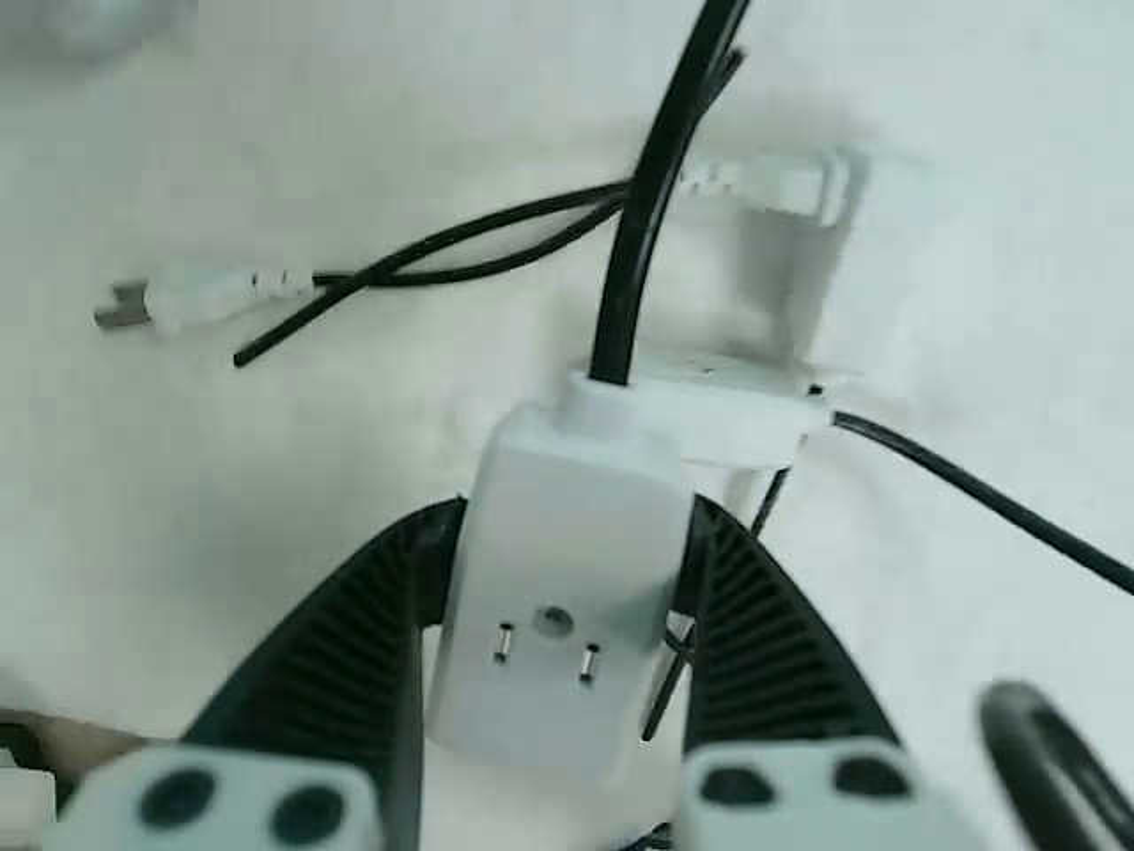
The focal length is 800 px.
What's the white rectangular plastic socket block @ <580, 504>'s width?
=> About 33 millimetres, judging by the image.
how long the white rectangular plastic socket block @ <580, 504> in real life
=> 63 millimetres, roughly.
